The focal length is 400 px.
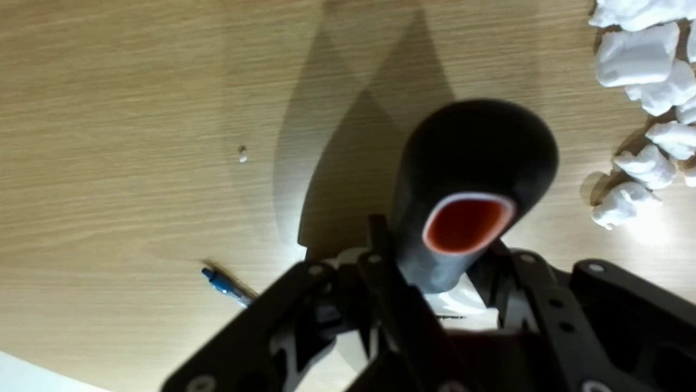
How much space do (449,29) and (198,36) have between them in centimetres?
11.3

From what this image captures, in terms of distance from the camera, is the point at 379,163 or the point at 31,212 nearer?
the point at 379,163

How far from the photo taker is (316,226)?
0.275 meters

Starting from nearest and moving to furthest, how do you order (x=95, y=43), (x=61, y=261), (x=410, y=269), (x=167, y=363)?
(x=410, y=269) → (x=95, y=43) → (x=61, y=261) → (x=167, y=363)

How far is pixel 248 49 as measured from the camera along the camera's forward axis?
187 mm

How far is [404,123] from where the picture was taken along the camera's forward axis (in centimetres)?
20.9

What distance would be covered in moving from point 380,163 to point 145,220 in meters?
0.176

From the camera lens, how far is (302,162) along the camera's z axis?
0.234m

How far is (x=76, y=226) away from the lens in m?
0.297

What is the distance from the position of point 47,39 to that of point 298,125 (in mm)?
125

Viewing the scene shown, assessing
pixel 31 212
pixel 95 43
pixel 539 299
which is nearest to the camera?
pixel 539 299

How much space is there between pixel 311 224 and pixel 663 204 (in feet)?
0.707

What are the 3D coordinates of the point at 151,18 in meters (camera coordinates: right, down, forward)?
(-0.090, -0.081, 0.180)

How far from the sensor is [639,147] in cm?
20.8

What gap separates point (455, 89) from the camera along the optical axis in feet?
0.633

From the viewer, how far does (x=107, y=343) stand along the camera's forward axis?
0.453 m

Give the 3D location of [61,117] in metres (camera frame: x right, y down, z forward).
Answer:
(-0.162, -0.045, 0.224)

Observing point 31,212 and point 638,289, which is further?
point 31,212

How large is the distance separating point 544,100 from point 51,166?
0.291 meters

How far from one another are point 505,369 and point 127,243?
30.2 cm

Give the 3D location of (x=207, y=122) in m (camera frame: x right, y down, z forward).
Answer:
(-0.078, -0.041, 0.218)

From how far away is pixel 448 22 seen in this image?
6.72 inches

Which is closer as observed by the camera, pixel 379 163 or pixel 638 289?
pixel 638 289
